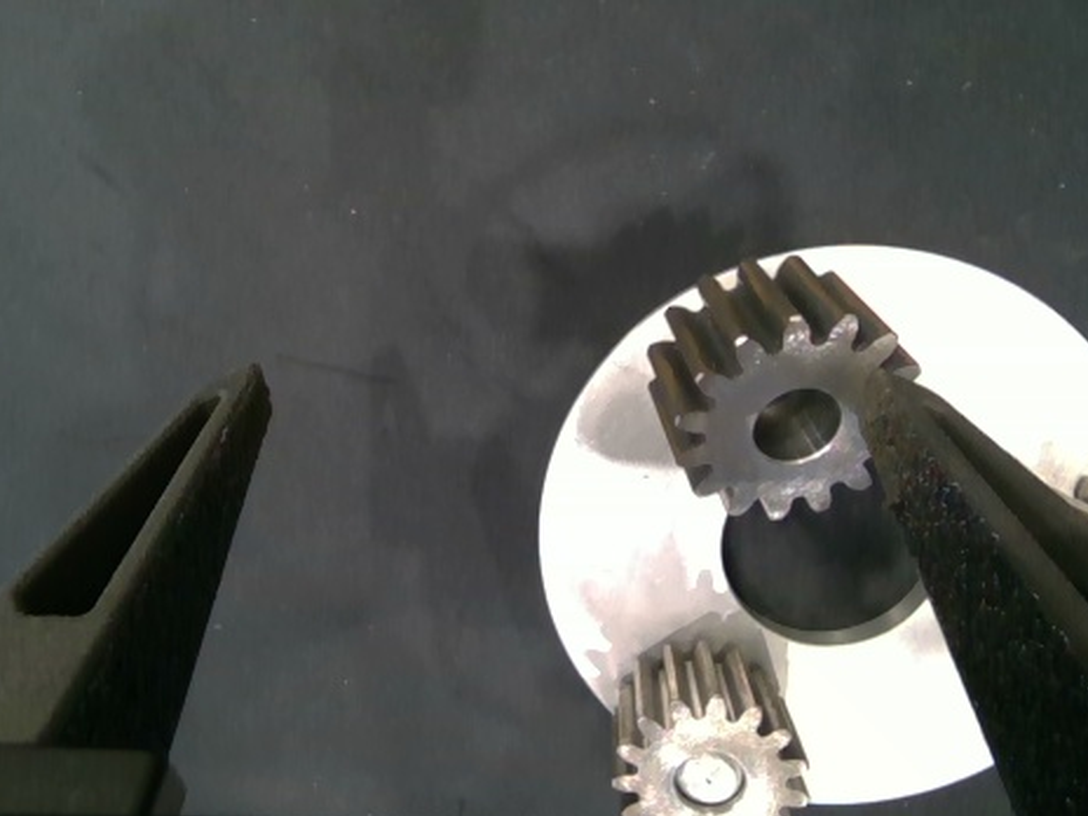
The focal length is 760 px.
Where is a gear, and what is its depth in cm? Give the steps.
Pixel: (772, 355)
Edges: (690, 476), (862, 303)
Size in pixels = sqrt((862 - 690)^2 + (476 - 303)^2) = 244 px
Physical size: about 3.8 cm
Distance = focal length * physical size / size in pixels = 760 * 3.8 / 244 = 11.8 cm
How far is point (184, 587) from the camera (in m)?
0.091
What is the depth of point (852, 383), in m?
0.118
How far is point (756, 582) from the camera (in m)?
0.186
